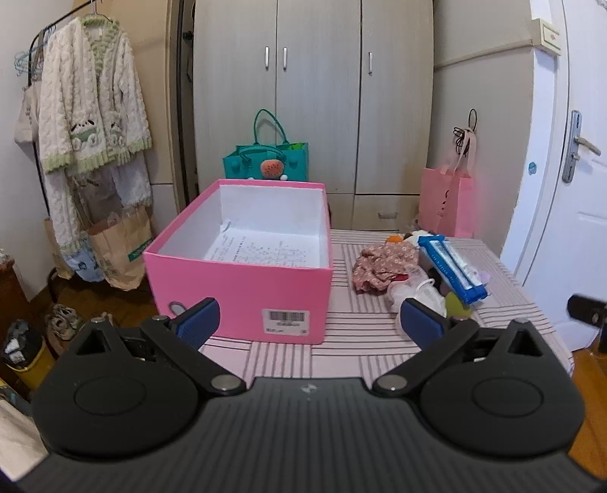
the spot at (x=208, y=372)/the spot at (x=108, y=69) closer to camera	The spot at (x=208, y=372)
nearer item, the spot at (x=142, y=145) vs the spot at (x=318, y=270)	The spot at (x=318, y=270)
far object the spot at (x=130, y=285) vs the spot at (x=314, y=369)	The spot at (x=130, y=285)
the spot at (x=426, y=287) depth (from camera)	329 mm
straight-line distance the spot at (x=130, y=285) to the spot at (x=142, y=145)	635 mm
